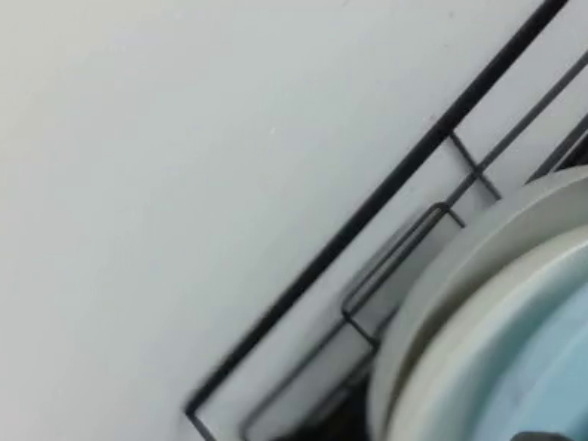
Query: I need the actual distance from point (260, 121) to point (472, 373), not the on-screen one. I need it in centimeters. Return JSON.
Result: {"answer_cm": 15.7}
Query: Find the distance between point (477, 398) and point (36, 214). I need it in centimeters. Return JSON.
Result: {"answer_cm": 20.4}
Query: distance point (526, 374) and point (88, 30)
I need it in centimeters. Return JSON.
Result: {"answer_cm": 22.0}
Query: How far is point (260, 121) beyond point (472, 373) as seen from the camera? I need it in centimeters. Return JSON.
Result: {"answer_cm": 6.4}
Query: Depth of point (36, 214) from the viewer? I need it in centimeters. Return JSON.
Result: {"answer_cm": 38.5}
